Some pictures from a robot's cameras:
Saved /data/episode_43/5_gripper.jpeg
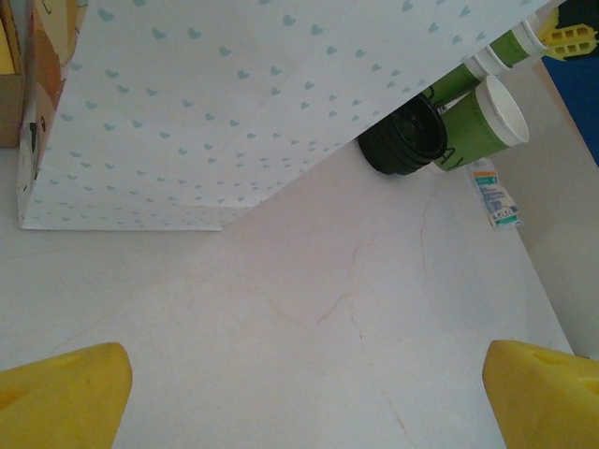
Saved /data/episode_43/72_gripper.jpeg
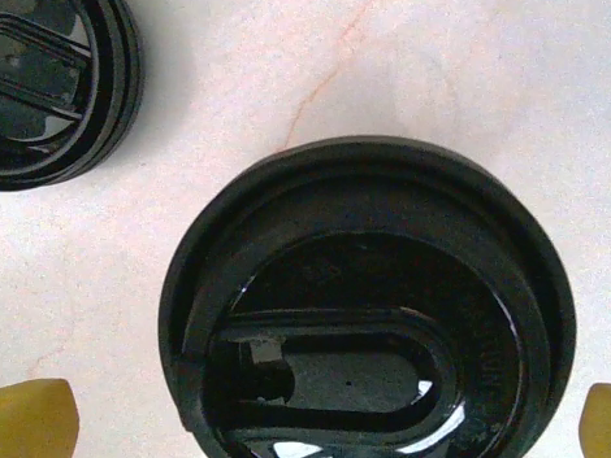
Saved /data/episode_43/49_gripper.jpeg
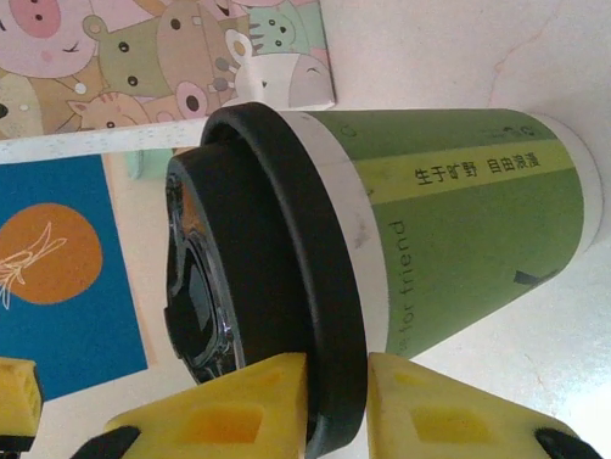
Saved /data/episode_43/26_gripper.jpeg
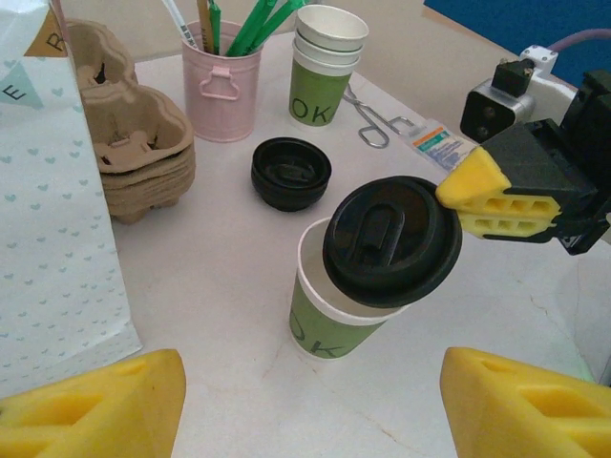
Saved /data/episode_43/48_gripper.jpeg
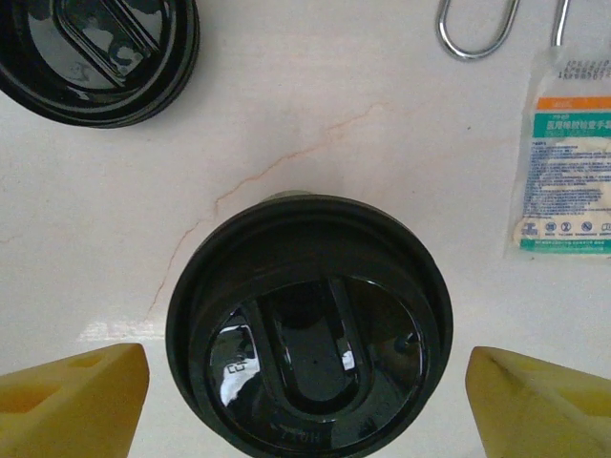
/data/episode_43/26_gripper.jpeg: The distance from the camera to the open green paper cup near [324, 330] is 0.264m.
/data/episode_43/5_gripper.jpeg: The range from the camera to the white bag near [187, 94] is 0.115m.
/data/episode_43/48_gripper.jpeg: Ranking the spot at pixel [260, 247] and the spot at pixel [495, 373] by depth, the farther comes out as the spot at pixel [260, 247].
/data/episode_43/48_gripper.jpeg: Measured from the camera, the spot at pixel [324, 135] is 0.207m away.
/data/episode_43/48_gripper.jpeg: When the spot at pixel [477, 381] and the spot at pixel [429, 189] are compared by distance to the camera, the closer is the spot at pixel [477, 381].
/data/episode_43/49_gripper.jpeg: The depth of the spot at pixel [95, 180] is 0.831m.
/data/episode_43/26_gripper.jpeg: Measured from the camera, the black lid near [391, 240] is 0.218m away.
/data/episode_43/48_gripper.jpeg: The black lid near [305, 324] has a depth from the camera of 0.098m.
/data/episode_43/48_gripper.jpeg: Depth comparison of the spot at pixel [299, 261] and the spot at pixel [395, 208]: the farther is the spot at pixel [395, 208].
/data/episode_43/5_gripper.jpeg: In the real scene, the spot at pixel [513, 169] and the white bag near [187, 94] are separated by 0.694m, point to point.
